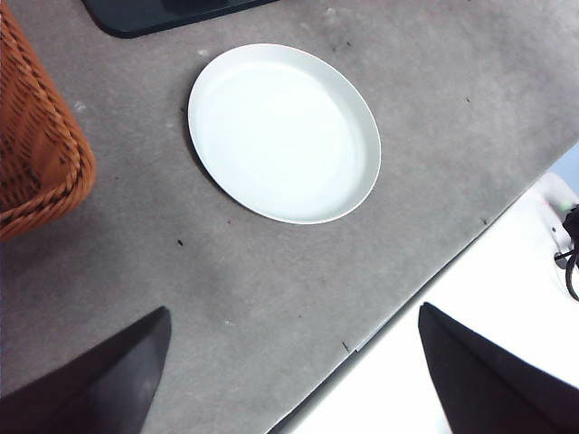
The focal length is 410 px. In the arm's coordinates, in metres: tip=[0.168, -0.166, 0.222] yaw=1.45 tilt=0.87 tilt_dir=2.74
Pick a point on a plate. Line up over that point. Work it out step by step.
Plate: pixel (282, 131)
Spot straight below the gripper: (209, 379)
Gap right in the image ≈ 0.047 m
Gap up in the image ≈ 0.220 m
Image right, in the arm's axes = (cos(yaw), sin(yaw)) = (cos(1.45), sin(1.45)) = (0.121, 0.993)
Image up, in the arm's axes = (-sin(yaw), cos(yaw)) = (-0.993, 0.121)
Move = gap right * image right + gap up * image up = 0.047 * (0.121, 0.993) + 0.220 * (-0.993, 0.121) = (-0.213, 0.073) m
Target = tip + move = (0.168, -0.166) + (-0.213, 0.073) = (-0.045, -0.093) m
Distance to move = sqrt((-0.213)^2 + 0.073^2) = 0.225 m
Lined up already (within 0.02 m)? 0.225 >= 0.02, so no
